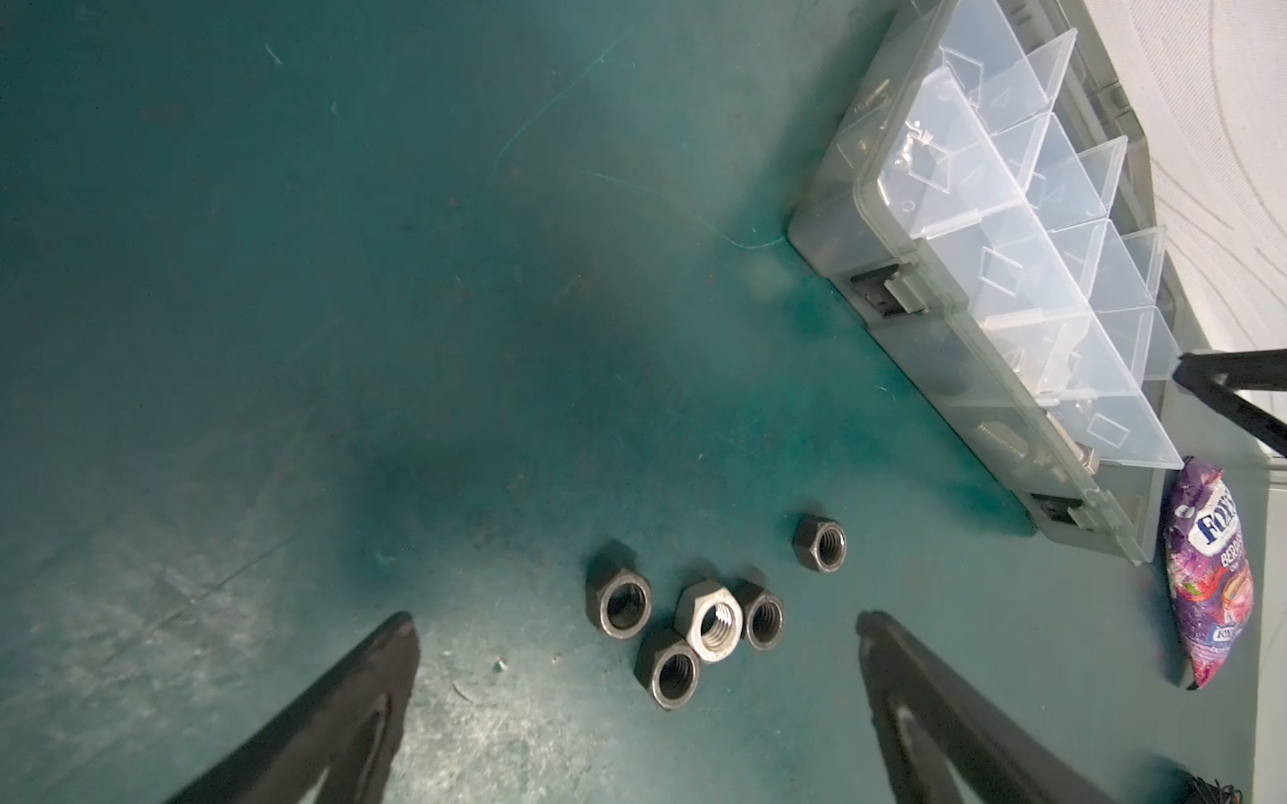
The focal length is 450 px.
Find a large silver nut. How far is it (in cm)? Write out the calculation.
Pixel: (708, 612)
Opposite edges: (684, 589), (734, 647)
Span in pixels = √((734 − 684)² + (647 − 589)²) = 77 px
Actual span ≈ 2.8 cm
Depth = focal length × actual span / span in pixels = 450 × 2.8 / 77 = 16.4 cm
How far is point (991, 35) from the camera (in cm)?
21.5
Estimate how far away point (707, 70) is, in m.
0.200
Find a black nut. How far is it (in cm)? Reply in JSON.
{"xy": [667, 668], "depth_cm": 16.7}
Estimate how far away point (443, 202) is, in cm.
14.6
